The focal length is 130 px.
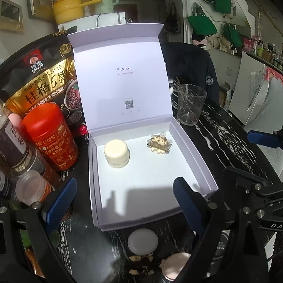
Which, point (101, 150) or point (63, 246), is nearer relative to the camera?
point (63, 246)

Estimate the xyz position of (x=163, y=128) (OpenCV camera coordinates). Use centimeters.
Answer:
(6.1, -3.5, 37.3)

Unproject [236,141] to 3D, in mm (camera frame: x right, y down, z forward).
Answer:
(317, 2, 360)

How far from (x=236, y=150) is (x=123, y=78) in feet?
1.261

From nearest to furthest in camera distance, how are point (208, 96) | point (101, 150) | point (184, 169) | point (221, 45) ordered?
point (184, 169), point (101, 150), point (208, 96), point (221, 45)

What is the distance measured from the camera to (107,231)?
0.205m

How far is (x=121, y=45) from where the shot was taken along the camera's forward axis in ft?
0.870

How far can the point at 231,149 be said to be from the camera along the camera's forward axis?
0.340 metres

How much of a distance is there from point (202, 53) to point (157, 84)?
0.502m

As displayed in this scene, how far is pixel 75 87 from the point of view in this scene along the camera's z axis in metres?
0.296

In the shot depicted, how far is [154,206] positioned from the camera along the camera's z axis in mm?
244

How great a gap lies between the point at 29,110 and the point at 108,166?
0.806 ft

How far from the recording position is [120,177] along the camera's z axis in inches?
11.35

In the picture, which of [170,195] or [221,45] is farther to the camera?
[221,45]

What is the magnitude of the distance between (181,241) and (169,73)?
2.585 feet

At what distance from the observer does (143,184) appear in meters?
0.277

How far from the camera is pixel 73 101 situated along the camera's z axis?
303 millimetres
